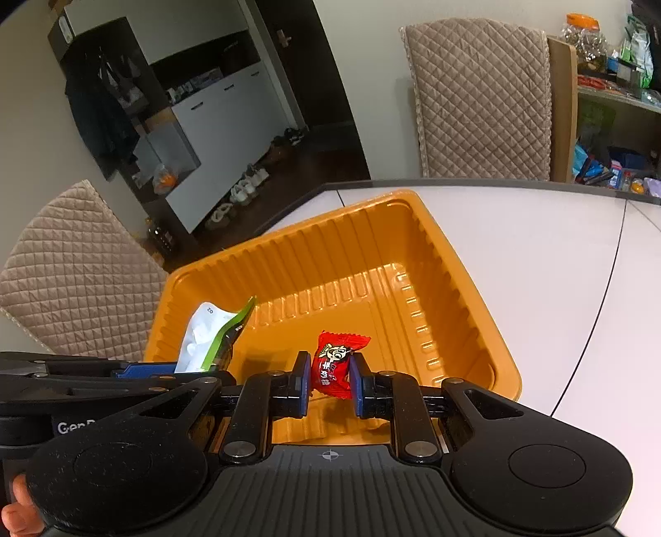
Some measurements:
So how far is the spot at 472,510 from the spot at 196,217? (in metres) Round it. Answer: It comes to 2.25 metres.
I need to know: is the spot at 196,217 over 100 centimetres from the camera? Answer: yes
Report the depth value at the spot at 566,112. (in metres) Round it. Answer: It's roughly 0.52 metres from the lens.
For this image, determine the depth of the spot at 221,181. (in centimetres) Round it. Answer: Around 214 centimetres.
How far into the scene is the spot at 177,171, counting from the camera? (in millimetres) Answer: It's about 1919 millimetres away.
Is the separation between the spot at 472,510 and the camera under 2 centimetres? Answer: no
